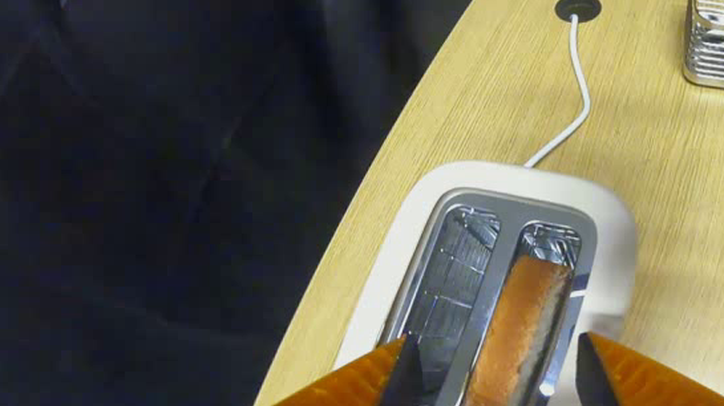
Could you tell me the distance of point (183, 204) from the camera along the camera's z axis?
26.20 inches

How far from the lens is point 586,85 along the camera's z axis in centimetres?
37.3

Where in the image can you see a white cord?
[586, 106]

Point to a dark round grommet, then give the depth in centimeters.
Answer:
(577, 5), 41.9 centimeters

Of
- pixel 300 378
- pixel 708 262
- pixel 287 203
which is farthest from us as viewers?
pixel 287 203

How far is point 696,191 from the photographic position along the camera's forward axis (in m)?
0.28

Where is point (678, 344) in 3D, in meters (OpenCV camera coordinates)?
(0.227, 0.134, 0.252)

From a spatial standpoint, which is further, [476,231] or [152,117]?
[152,117]

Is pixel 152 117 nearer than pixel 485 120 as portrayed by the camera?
No

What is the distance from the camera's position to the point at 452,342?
193 mm

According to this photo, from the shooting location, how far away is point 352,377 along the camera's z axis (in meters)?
0.12

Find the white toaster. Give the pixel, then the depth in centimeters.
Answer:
(500, 333), 13.4 centimeters

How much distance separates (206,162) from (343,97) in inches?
12.77

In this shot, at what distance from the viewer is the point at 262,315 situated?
791 millimetres

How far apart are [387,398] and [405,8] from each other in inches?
34.26

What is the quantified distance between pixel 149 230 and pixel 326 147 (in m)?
0.39

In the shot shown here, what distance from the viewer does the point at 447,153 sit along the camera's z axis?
429 millimetres

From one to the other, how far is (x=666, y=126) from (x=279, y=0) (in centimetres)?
65.8

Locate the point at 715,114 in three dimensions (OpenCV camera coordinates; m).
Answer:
(0.316, -0.090, 0.293)

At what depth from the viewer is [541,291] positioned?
13.4 centimetres
